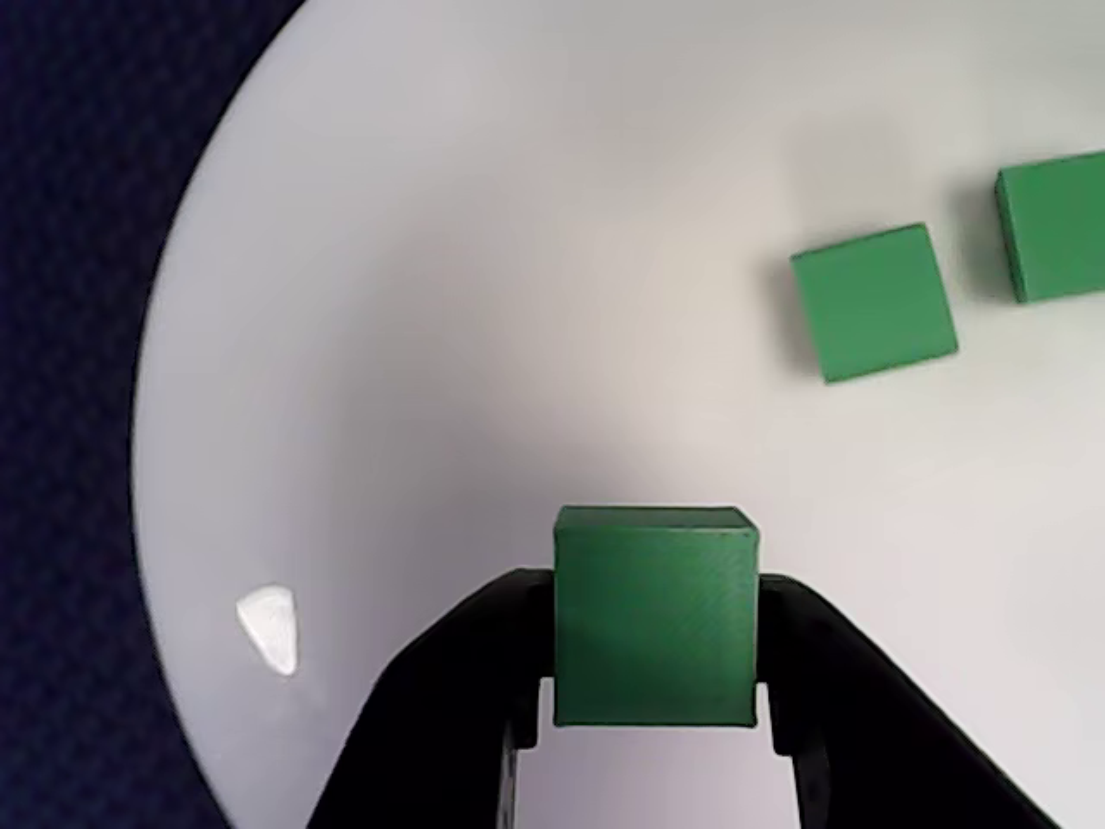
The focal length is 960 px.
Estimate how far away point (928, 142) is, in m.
0.152
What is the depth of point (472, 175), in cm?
17.6
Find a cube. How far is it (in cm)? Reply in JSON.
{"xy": [658, 586], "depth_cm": 10.3}
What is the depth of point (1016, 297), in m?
0.150
